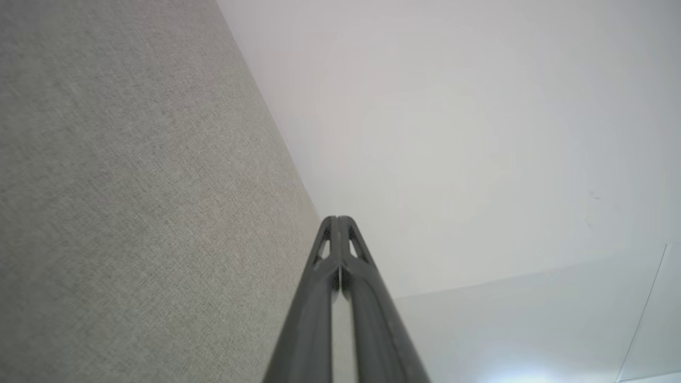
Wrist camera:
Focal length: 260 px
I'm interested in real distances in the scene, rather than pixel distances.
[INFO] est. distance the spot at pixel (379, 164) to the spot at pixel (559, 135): 391 millimetres
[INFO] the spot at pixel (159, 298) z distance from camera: 154 millimetres
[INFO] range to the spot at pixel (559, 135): 547 millimetres
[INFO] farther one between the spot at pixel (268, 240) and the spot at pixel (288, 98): the spot at pixel (288, 98)
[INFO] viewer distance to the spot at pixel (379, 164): 637 millimetres
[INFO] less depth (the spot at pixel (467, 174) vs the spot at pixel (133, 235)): the spot at pixel (133, 235)
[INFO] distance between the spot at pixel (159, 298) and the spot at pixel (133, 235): 41 millimetres
